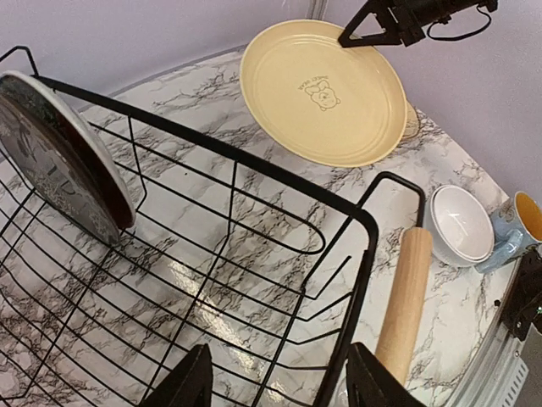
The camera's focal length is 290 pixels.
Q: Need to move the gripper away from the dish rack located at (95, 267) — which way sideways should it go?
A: right
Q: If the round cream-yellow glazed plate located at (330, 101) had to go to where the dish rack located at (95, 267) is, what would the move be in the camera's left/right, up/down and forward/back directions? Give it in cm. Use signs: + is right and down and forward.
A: (-28.0, 19.4, -1.9)
